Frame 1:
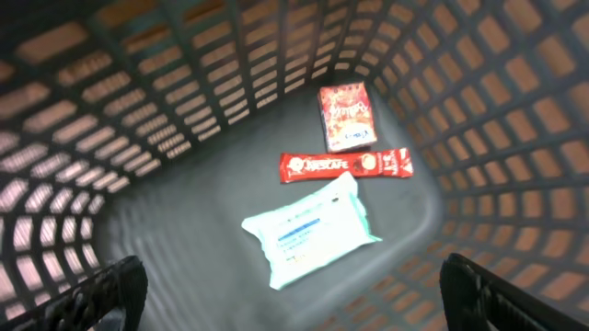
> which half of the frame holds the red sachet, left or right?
right
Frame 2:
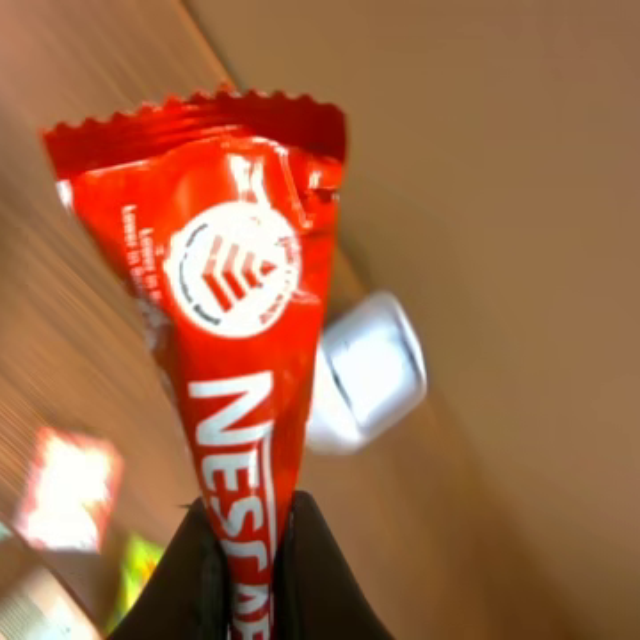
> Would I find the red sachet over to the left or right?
left
